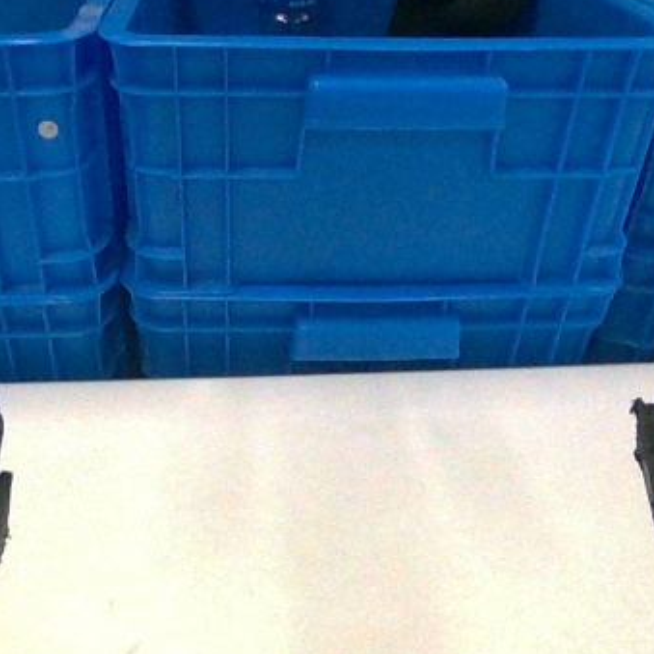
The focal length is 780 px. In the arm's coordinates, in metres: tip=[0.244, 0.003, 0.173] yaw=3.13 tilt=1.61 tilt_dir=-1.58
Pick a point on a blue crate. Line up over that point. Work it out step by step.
Blue crate: pixel (344, 157)
Spot straight below the gripper: below the image
Error right in the image: about 0.037 m
Error up in the image: about 0.319 m
Image right, in the arm's axes = (cos(yaw), sin(yaw)) = (cos(3.13), sin(3.13)) = (-1.000, 0.012)
Image up, in the arm's axes = (-sin(yaw), cos(yaw)) = (-0.012, -1.000)
Move = error right * image right + error up * image up = 0.037 * (-1.000, 0.012) + 0.319 * (-0.012, -1.000) = (-0.041, -0.319) m
Goal = tip + move = (0.244, 0.003) + (-0.041, -0.319) = (0.203, -0.316) m
Length of the move = sqrt((-0.041)^2 + (-0.319)^2) = 0.322 m
Lined up already (within 0.02 m)? 0.322 >= 0.02, so no
